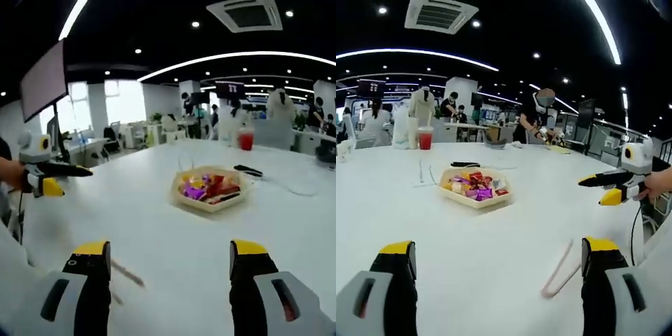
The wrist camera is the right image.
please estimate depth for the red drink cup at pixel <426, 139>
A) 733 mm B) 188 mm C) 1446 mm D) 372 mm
A)
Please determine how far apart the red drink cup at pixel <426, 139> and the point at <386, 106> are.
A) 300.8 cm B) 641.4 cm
B)
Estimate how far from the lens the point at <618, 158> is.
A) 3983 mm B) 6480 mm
A)
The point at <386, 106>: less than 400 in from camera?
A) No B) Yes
B)
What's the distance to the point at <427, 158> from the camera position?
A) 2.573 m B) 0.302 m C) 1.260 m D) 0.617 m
D)
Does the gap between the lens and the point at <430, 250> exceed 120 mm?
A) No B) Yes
B)
